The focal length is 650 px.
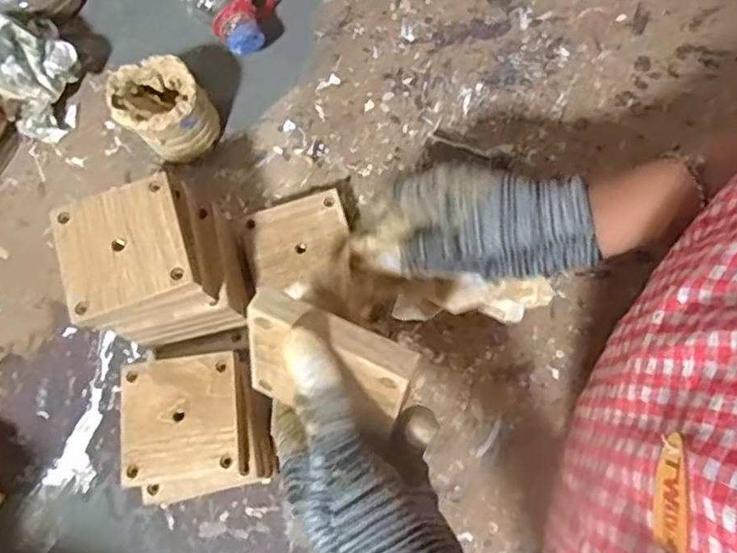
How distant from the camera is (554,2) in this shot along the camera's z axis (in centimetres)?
58.8

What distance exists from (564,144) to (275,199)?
0.25 m

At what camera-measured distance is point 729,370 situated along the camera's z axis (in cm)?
19.6

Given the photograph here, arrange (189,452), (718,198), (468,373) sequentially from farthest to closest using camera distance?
1. (468,373)
2. (189,452)
3. (718,198)

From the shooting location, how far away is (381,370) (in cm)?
29.8

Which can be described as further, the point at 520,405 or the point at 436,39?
the point at 436,39

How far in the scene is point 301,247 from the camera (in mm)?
515

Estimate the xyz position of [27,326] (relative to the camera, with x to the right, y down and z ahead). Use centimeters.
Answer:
(-28.3, 4.1, 54.5)

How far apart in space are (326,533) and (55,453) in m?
0.33

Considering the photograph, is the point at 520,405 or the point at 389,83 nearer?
the point at 520,405

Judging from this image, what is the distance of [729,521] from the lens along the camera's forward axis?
0.557ft

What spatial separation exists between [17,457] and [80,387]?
6.8 centimetres

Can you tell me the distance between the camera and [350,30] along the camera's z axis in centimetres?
59.5

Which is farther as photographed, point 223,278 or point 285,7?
point 285,7

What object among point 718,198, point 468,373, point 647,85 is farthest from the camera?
point 647,85

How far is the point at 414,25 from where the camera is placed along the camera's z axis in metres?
0.59

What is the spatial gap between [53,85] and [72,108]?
0.04m

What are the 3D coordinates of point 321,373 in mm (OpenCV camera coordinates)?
(-21, 42, 292)

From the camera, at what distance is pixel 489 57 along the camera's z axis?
577mm

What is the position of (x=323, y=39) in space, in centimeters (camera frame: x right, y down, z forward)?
(-4.2, -22.1, 59.4)

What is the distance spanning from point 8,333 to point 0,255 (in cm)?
6.8

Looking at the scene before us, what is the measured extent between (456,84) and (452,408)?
0.28m

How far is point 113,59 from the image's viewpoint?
597 millimetres
